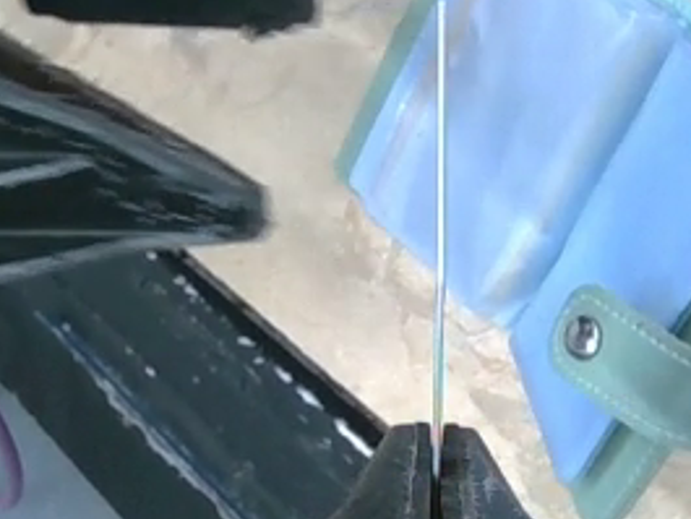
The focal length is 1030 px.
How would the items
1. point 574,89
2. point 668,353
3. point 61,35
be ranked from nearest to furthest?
point 668,353, point 574,89, point 61,35

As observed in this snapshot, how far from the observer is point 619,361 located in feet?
0.66

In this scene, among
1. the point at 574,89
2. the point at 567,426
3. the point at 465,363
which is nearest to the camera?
the point at 567,426

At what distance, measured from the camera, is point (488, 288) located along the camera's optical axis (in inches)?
11.09

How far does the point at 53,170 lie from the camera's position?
0.20 m

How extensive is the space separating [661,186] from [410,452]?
0.12 meters

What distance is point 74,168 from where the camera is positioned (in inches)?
7.89

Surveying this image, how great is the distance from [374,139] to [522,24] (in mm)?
61

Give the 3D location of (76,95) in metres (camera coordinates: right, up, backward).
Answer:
(-0.048, 0.030, -0.194)

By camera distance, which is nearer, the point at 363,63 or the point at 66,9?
the point at 66,9

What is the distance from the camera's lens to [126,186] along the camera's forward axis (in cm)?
20.4

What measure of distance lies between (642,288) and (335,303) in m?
0.14

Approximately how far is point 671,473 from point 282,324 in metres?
0.15

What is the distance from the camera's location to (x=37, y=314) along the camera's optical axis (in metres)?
0.45

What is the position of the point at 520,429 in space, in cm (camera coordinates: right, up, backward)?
(5.2, -5.0, -29.7)

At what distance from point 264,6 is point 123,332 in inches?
7.68

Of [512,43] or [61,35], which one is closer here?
[512,43]

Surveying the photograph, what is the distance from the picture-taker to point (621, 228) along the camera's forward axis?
0.768ft

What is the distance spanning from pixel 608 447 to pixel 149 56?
24.4cm

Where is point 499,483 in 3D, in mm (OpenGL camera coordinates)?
(18, -26, -116)

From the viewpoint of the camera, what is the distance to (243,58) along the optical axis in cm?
35.9

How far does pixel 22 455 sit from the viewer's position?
47.4cm

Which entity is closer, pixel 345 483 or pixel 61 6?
pixel 61 6
